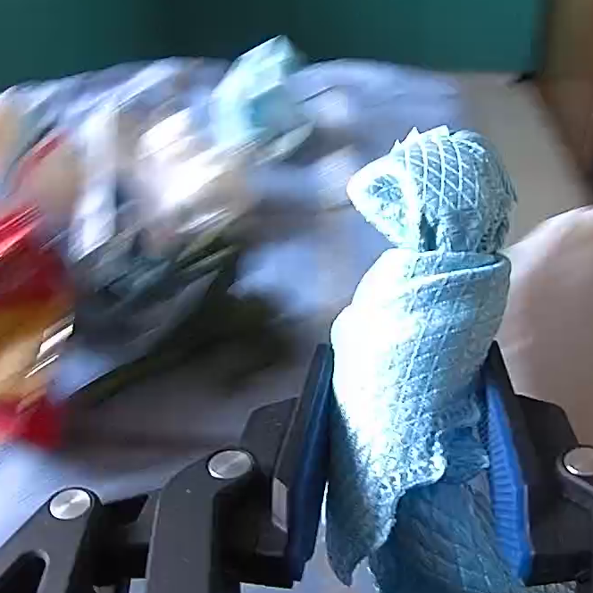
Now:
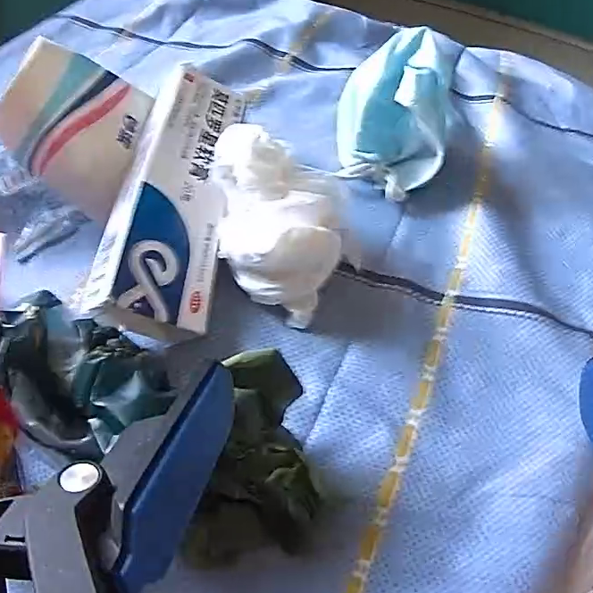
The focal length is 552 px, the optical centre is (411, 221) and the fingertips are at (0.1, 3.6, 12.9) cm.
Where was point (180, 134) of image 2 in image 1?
[124, 140]
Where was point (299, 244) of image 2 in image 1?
[224, 180]
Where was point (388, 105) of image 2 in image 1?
[253, 103]
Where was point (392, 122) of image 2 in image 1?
[261, 111]
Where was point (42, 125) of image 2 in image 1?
[9, 161]
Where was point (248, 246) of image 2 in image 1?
[192, 187]
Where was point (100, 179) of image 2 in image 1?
[65, 186]
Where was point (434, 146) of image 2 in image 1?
[296, 123]
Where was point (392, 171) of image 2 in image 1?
[268, 145]
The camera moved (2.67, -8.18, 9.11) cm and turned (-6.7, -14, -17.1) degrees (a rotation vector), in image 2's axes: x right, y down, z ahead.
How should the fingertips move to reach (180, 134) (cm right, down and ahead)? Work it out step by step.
Same point in image 1: (124, 140)
Lens distortion: too large to triangulate
Estimated depth: about 23.0 cm
Right of the camera: about -10.3 cm
Down from the camera: about -3.9 cm
Offset = (right, down, depth) - fingertips = (-10.3, -3.9, 23.0) - (0.1, 3.6, 12.9) = (-10.4, -7.5, 10.1) cm
Between the fingers? no
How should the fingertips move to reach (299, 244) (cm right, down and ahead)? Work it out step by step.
Same point in image 1: (224, 180)
Lens distortion: small
Without the rotation = (224, 180) rotated by (6.7, 14, 17.1) degrees = (390, 86)
Disparity in y = 86 - 244 = -158 px
Pixels from centre = 86 - 221 = -135 px
Depth = (focal length * move down - pixels from centre * move ahead) / disparity = (552 * (-8.18) - (-135) * 9.11) / (-158) = (-4515.36 - (-1229.85)) / (-158) = -3285.51 / (-158) = 20.8 cm
Right of the camera = (x - centre x) * depth / focal length = (299 - 411) * 20.8 / 552 = -4.2 cm
Down from the camera = (y - centre y) * depth / focal length = (244 - 221) * 20.8 / 552 = 0.9 cm
Offset = (right, down, depth) - fingertips = (-4.2, 0.9, 20.8) - (0.1, 3.6, 12.9) = (-4.3, -2.7, 7.9) cm
Between the fingers? no
